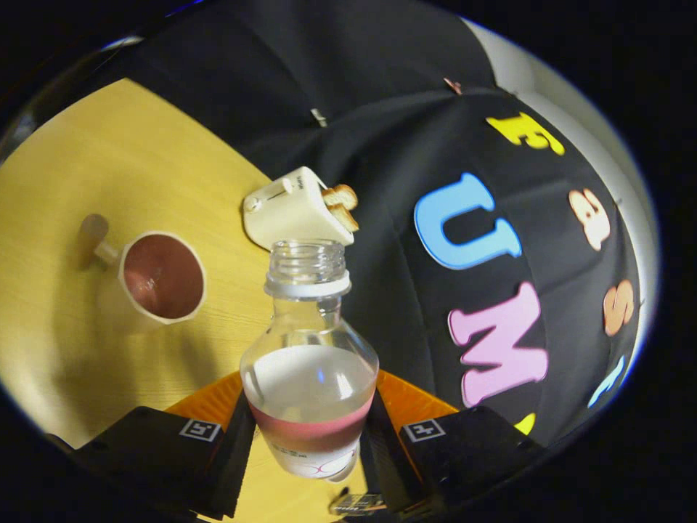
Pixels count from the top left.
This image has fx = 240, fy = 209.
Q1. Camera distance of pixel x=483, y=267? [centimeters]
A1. Somewhere near 60cm.

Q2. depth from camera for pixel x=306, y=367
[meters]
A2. 0.08m from the camera.

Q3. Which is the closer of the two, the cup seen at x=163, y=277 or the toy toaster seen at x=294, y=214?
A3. Looks like the cup.

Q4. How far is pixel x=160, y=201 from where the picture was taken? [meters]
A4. Estimated at 0.26m.

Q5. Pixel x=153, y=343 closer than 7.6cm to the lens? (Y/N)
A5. N.

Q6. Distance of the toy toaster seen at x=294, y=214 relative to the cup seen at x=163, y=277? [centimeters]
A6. Roughly 25cm in a straight line.

